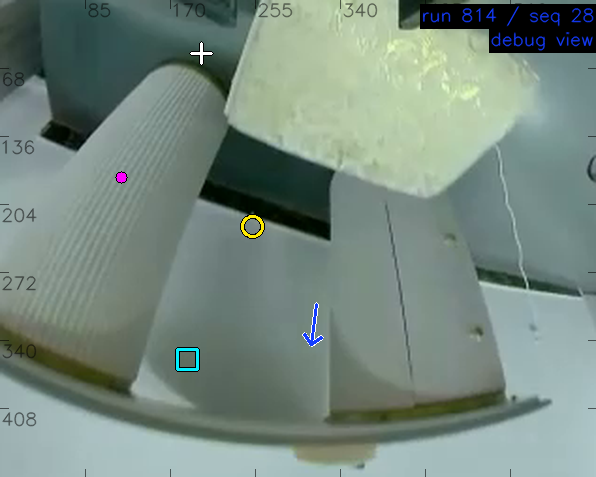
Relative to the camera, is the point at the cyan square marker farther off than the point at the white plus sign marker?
Yes.

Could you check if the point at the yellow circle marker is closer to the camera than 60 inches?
Yes.

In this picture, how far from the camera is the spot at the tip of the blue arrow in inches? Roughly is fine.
37 inches.

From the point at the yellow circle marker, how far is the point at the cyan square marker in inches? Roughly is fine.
20 inches.

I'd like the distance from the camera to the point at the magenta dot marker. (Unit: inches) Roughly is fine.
18 inches.

